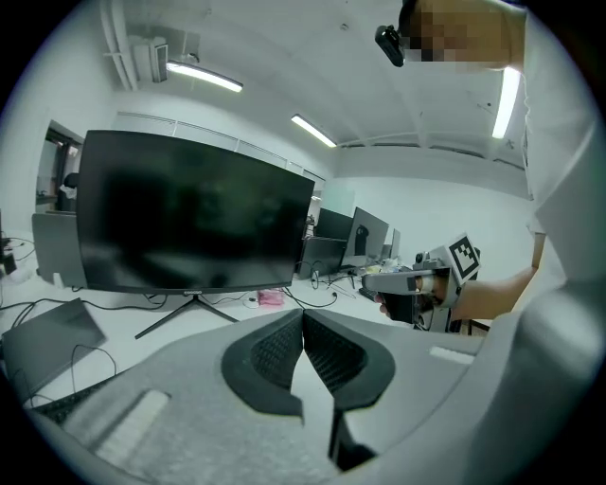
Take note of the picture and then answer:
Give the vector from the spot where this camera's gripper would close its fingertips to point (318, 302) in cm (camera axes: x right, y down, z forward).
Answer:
(6.3, 22.8, 49.9)

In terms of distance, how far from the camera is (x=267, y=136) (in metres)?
2.724

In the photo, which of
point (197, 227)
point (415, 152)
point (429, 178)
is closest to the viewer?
point (197, 227)

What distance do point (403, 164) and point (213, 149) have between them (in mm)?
4136

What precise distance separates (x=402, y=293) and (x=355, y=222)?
2.001 ft

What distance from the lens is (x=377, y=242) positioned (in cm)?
103.8

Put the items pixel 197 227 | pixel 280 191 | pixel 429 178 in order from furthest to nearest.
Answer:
pixel 429 178, pixel 280 191, pixel 197 227

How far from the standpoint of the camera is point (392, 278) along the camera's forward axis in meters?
0.181

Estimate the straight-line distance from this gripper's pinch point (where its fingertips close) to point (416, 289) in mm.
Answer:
165

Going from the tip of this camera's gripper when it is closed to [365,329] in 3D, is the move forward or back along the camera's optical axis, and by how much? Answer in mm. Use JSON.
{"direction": "back", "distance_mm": 44}

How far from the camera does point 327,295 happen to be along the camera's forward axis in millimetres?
691

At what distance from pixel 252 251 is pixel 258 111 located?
3530mm

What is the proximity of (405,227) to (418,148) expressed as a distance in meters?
2.092

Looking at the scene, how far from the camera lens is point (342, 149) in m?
4.211

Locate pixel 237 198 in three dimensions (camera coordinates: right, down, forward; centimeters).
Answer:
(-15.6, -9.9, 31.5)

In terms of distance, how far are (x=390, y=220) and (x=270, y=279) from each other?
347.7cm

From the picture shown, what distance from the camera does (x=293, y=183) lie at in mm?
389

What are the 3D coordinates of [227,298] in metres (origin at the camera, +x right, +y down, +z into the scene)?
(-0.283, 0.222, 0.481)

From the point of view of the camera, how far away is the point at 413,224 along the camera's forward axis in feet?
8.840

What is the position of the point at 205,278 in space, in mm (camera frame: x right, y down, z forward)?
(-249, 98, 321)

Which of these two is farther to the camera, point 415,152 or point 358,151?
point 358,151

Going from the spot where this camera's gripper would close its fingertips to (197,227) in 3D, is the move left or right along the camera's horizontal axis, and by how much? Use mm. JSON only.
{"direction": "left", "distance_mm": 247}

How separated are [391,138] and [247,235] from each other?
14.491 ft

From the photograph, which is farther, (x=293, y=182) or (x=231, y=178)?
(x=293, y=182)

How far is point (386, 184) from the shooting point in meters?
3.177

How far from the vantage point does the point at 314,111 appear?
2645mm

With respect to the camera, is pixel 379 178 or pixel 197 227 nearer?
pixel 197 227
